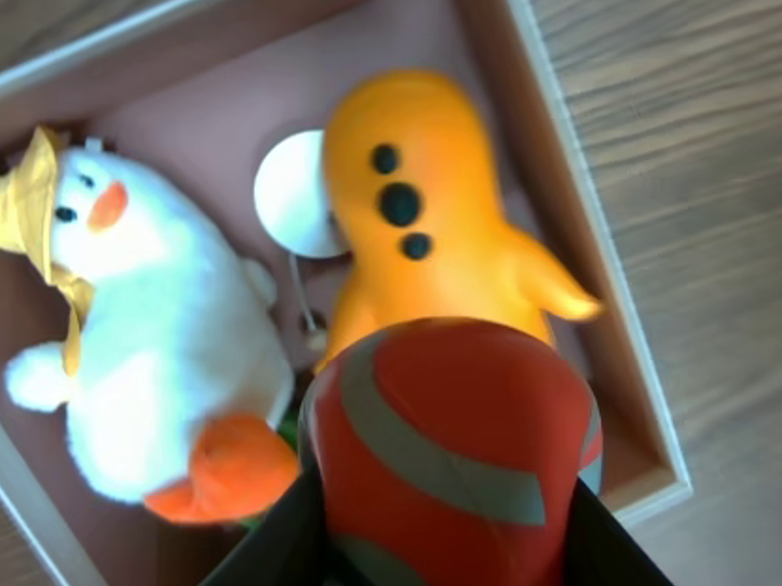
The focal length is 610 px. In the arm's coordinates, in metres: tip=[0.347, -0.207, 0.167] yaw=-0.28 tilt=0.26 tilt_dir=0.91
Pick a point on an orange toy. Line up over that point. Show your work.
Orange toy: pixel (449, 264)
Going straight down, the gripper lands at: (442, 495)
Offset right in the image ≈ 0.012 m
Offset up in the image ≈ 0.017 m
Image right, in the arm's axes = (cos(yaw), sin(yaw)) = (cos(-0.28), sin(-0.28)) = (0.961, -0.276)
Image up, in the arm's axes = (-sin(yaw), cos(yaw)) = (0.276, 0.961)
Move = offset right × image right + offset up × image up = 0.012 × (0.961, -0.276) + 0.017 × (0.276, 0.961) = (0.016, 0.013) m
New position = tip + move = (0.347, -0.207) + (0.016, 0.013) = (0.363, -0.194) m
Length of the move = √(0.016² + 0.013²) = 0.021 m
Lined up before the move (within 0.02 m)? 0.021 ≥ 0.02, so no
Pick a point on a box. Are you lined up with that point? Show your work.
Box: pixel (217, 72)
Going straight down, the gripper lands at: (442, 495)
Offset right in the image ≈ -0.073 m
Offset up in the image ≈ 0.082 m
Image right, in the arm's axes = (cos(yaw), sin(yaw)) = (cos(-0.28), sin(-0.28)) = (0.961, -0.276)
Image up, in the arm's axes = (-sin(yaw), cos(yaw)) = (0.276, 0.961)
Move = offset right × image right + offset up × image up = -0.073 × (0.961, -0.276) + 0.082 × (0.276, 0.961) = (-0.048, 0.099) m
New position = tip + move = (0.347, -0.207) + (-0.048, 0.099) = (0.299, -0.108) m
Length of the move = √((-0.048)² + 0.099²) = 0.110 m
Lined up (within 0.02 m)? 0.110 ≥ 0.02, so no
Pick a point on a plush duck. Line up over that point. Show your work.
Plush duck: pixel (168, 370)
Going straight down, the gripper lands at: (442, 495)
Offset right in the image ≈ -0.078 m
Offset up in the image ≈ -0.017 m (measured parallel to the ground, though from here the point appears above the landing spot)
Image right, in the arm's axes = (cos(yaw), sin(yaw)) = (cos(-0.28), sin(-0.28)) = (0.961, -0.276)
Image up, in the arm's axes = (-sin(yaw), cos(yaw)) = (0.276, 0.961)
Move = offset right × image right + offset up × image up = -0.078 × (0.961, -0.276) + (-0.017) × (0.276, 0.961) = (-0.080, 0.005) m
New position = tip + move = (0.347, -0.207) + (-0.080, 0.005) = (0.267, -0.202) m
Length of the move = √((-0.080)² + 0.005²) = 0.080 m
Lined up before the move (within 0.02 m)? 0.080 ≥ 0.02, so no
